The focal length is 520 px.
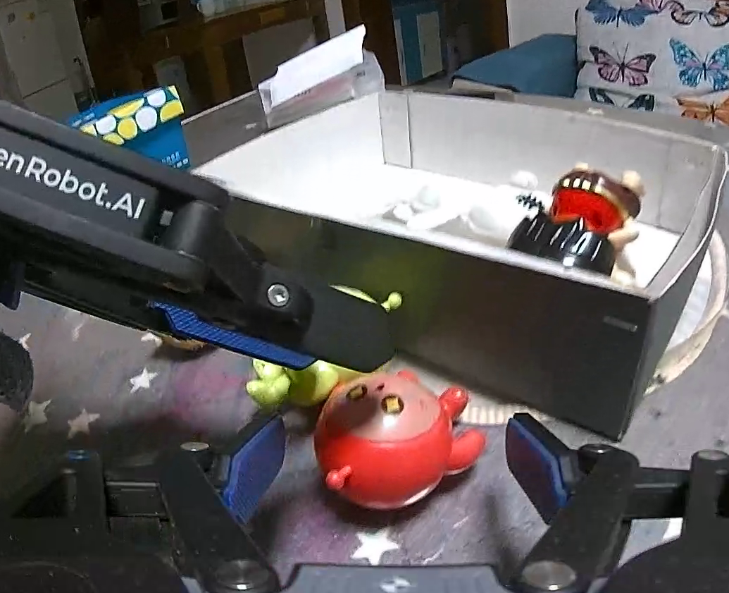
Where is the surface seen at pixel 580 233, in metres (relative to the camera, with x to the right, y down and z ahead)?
(0.091, -0.027, 0.207)

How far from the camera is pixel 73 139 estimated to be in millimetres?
79

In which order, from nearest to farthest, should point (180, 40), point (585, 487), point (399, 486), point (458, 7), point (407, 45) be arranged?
point (585, 487)
point (399, 486)
point (180, 40)
point (407, 45)
point (458, 7)

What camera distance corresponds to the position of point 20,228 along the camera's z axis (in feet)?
0.25

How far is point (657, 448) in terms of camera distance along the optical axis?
0.19m

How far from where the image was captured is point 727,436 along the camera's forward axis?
180 millimetres

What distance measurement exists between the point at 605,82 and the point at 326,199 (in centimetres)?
138.8

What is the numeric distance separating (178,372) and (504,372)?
17.4 centimetres

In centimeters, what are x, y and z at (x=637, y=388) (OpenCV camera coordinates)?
(10.2, 3.5, 17.5)

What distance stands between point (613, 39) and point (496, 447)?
164.4 cm

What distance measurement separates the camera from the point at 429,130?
409 mm

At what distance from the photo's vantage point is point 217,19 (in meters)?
2.00

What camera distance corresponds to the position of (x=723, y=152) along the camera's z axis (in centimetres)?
25.6

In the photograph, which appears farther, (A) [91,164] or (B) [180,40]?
(B) [180,40]

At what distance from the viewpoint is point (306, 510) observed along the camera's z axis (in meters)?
0.20

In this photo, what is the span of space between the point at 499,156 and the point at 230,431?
27.5cm

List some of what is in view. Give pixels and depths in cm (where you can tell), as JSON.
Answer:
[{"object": "green round toy", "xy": [310, 378]}, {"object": "open grey box", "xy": [508, 329], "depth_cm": 20.2}, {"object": "red round toy", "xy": [395, 442], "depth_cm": 16.2}]

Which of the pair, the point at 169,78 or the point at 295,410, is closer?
the point at 295,410
